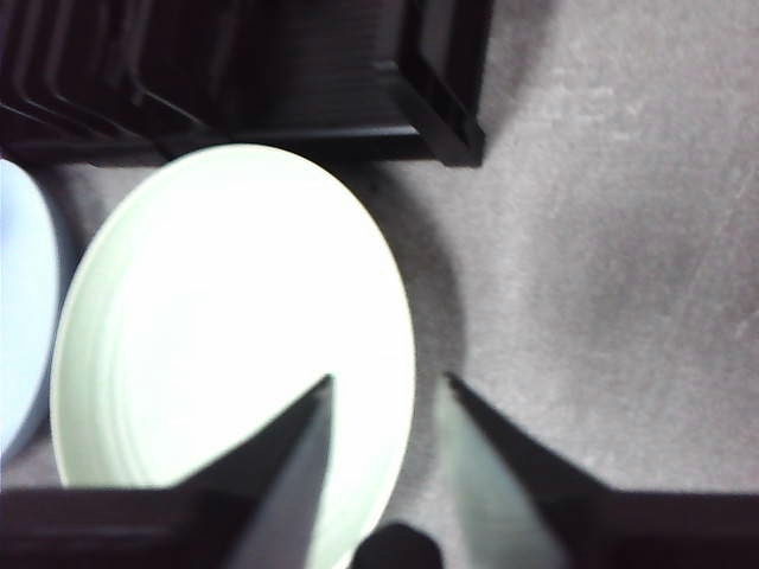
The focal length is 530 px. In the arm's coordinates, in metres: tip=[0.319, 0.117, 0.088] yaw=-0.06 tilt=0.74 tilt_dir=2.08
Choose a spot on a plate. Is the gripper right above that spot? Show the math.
Plate: pixel (238, 281)
Where the gripper would land: (476, 396)
Error right in the picture ≈ -0.115 m
Error up in the picture ≈ 0.054 m
Picture right, in the arm's axes = (cos(yaw), sin(yaw)) = (cos(-0.06), sin(-0.06)) = (0.998, -0.060)
Picture up, in the arm's axes = (-sin(yaw), cos(yaw)) = (0.060, 0.998)
Move = error right × picture right + error up × picture up = -0.115 × (0.998, -0.060) + 0.054 × (0.060, 0.998) = (-0.112, 0.061) m
Target = tip + move = (0.319, 0.117) + (-0.112, 0.061) = (0.207, 0.178) m
Length of the move = √((-0.112)² + 0.061²) = 0.128 m
Lined up (within 0.02 m)? 0.128 ≥ 0.02, so no
